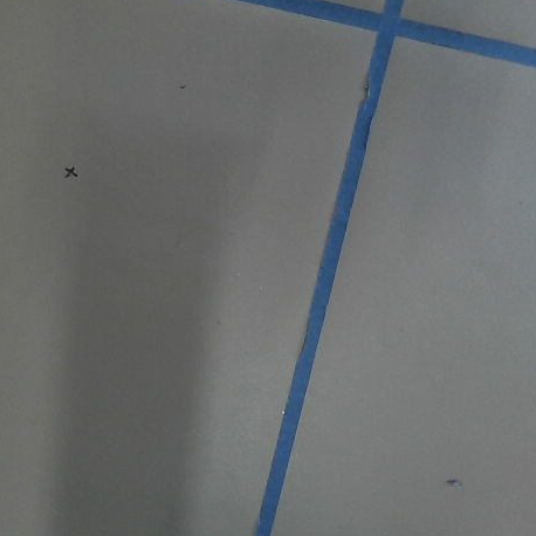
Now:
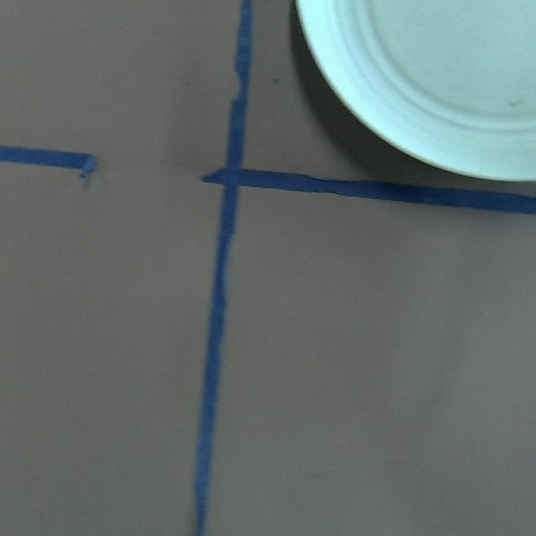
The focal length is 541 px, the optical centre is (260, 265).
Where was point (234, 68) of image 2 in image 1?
out of view
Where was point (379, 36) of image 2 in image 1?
out of view
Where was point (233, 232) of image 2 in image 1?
out of view
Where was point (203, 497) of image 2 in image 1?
out of view
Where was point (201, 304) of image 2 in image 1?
out of view
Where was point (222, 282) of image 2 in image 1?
out of view
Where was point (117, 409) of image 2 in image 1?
out of view
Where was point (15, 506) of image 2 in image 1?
out of view
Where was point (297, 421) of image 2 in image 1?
out of view
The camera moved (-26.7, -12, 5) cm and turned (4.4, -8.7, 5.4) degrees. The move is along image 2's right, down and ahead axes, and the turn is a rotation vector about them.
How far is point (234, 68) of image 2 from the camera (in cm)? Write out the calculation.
In image 1: out of view, so can't triangulate
Estimated depth ≈ 32.5 cm
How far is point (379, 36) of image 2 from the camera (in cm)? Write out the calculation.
In image 1: out of view, so can't triangulate
Estimated depth ≈ 30.0 cm
